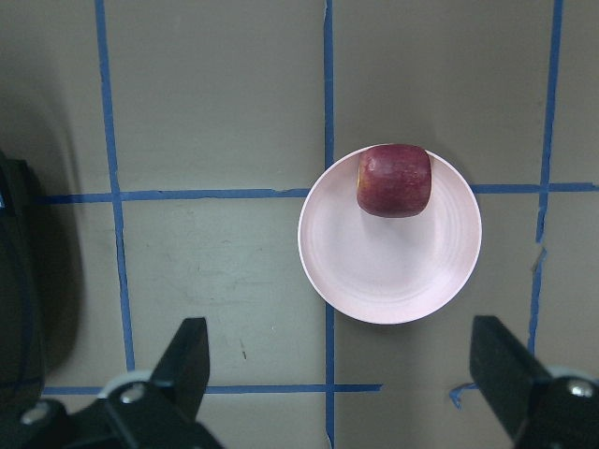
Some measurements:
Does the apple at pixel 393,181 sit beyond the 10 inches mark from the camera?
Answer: yep
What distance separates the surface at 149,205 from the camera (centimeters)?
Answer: 49.4 centimeters
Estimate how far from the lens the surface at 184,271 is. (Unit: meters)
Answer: 0.507 meters
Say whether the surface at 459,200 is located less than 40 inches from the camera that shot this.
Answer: yep
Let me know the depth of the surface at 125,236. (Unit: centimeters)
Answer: 50.0 centimeters
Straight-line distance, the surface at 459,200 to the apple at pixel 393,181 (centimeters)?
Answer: 11.0 centimeters
